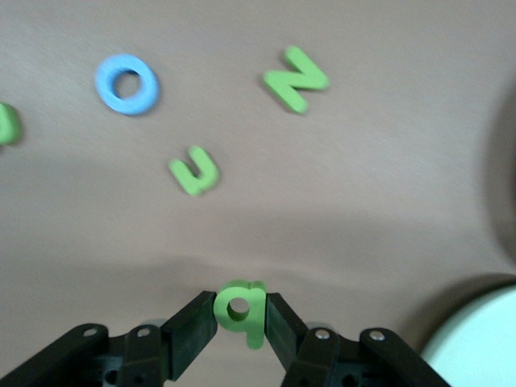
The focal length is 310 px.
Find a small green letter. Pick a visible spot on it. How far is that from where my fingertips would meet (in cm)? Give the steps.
Where the fingertips would meet: pixel (240, 315), depth: about 16.4 cm
Small green letter: pixel (250, 322), depth: about 14.9 cm
Ahead = object depth - fingertip depth = 14.9 - 16.4 = -1.5 cm
Right of the fingertips: about 0.5 cm
Down from the fingertips: about -0.3 cm
Straight-line distance = sqrt(ahead^2 + right^2 + down^2) = sqrt((-1.5)^2 + 0.5^2 + (-0.3)^2) = 1.6 cm
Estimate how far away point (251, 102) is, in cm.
19.8
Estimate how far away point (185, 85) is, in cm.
19.1
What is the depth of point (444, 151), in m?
0.221
